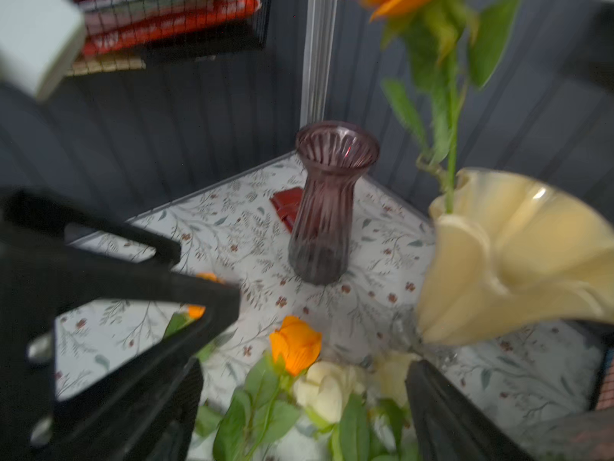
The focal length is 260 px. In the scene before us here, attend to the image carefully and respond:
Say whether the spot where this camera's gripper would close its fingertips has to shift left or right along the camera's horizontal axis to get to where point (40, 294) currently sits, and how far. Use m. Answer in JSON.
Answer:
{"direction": "left", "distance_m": 0.062}

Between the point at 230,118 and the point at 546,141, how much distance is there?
0.55 meters

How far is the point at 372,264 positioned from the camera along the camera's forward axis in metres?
0.46

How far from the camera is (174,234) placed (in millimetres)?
460

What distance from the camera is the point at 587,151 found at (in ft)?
1.09

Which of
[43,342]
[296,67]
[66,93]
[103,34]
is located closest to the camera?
[43,342]

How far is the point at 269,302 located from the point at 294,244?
0.09m

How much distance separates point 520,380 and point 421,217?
0.30 metres

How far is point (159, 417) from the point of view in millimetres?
75

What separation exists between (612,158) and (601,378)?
0.915 feet

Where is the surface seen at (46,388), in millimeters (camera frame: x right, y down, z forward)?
(-64, 37, 64)

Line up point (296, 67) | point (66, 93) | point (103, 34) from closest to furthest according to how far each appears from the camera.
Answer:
point (103, 34) → point (66, 93) → point (296, 67)

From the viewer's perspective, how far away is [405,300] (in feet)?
1.36

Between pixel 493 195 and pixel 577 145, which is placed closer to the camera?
pixel 493 195

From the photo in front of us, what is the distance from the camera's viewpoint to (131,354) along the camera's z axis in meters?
0.33

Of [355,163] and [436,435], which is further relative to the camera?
[355,163]

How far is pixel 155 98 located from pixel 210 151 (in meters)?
0.15

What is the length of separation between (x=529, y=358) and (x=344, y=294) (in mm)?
273

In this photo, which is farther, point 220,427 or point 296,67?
point 296,67

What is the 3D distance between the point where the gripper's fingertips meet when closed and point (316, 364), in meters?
0.23

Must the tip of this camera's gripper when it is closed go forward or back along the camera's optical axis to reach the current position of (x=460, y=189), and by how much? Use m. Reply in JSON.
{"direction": "forward", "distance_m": 0.148}

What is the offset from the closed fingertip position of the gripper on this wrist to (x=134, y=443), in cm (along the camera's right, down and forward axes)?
(-4.4, 0.1, -3.0)

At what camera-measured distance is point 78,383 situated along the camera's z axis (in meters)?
0.31

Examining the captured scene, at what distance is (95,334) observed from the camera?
0.34 meters

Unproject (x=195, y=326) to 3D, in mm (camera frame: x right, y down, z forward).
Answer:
(-44, 35, 102)

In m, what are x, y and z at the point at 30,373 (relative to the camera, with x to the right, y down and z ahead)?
(-0.064, 0.031, 0.061)

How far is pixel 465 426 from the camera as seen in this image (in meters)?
0.06
